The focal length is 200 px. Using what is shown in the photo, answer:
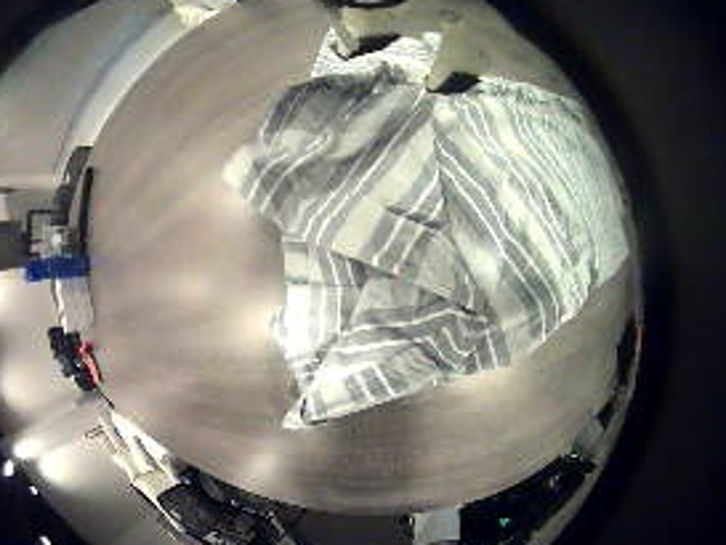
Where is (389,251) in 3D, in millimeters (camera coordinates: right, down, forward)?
(16, -13, 125)

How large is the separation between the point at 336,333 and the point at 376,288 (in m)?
0.046

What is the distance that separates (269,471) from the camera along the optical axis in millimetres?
190

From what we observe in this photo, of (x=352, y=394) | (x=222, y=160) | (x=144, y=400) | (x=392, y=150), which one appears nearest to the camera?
(x=352, y=394)

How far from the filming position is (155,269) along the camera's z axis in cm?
18.9

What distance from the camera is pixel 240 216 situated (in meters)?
0.181

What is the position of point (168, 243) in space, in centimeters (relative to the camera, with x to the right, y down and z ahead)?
(-25.8, -5.2, 18.7)

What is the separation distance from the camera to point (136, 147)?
18.9 centimetres

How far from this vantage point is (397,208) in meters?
0.145

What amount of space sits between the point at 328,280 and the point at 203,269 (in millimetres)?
161

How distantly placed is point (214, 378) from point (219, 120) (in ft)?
1.164

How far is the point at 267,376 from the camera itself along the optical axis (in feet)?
0.605

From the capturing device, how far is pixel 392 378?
0.410ft

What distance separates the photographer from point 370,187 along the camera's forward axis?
0.149m

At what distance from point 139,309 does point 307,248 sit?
34.2 cm

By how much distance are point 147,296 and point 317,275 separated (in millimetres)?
303

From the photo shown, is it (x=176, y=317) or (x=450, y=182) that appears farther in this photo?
(x=176, y=317)

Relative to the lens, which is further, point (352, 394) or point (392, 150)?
point (392, 150)

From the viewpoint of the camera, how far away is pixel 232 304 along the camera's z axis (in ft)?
0.604

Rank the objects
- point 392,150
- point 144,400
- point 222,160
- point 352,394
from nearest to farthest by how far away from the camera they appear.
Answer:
point 352,394 → point 392,150 → point 222,160 → point 144,400

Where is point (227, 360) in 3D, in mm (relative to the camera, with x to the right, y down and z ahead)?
(-158, 107, 186)

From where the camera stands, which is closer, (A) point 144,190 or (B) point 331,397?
(B) point 331,397
